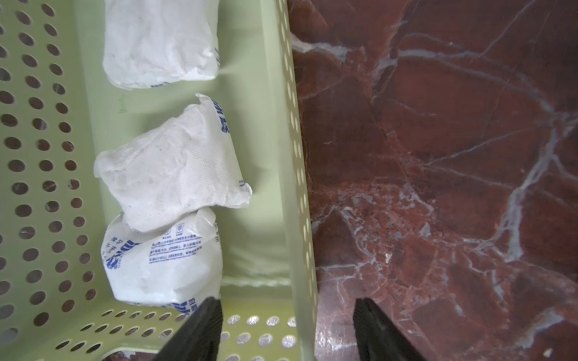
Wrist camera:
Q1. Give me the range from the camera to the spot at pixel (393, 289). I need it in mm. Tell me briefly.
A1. The depth of the spot at pixel (393, 289) is 150 millimetres.

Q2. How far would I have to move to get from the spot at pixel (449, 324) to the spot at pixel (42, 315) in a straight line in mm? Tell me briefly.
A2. The distance from the spot at pixel (449, 324) to the spot at pixel (42, 315) is 287 millimetres.

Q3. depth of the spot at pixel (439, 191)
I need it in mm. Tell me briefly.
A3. From the lens, the spot at pixel (439, 191) is about 141 millimetres away.

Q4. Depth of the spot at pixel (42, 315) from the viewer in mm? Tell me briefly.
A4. The depth of the spot at pixel (42, 315) is 159 millimetres.

